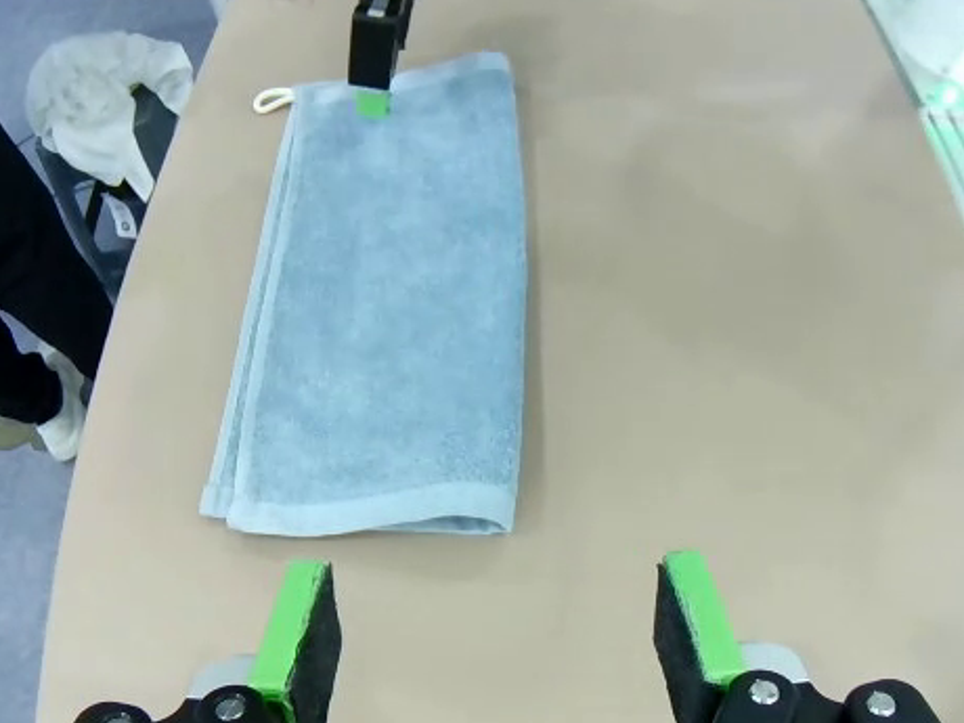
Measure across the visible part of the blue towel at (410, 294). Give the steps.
Actual span ≈ 17.4 cm
Edges: (253, 288), (525, 300)
Span in the image = √((525 - 253)² + (300 - 288)²) = 272 px
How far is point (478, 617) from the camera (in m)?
0.373
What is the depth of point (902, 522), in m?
0.382
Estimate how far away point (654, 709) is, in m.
0.347
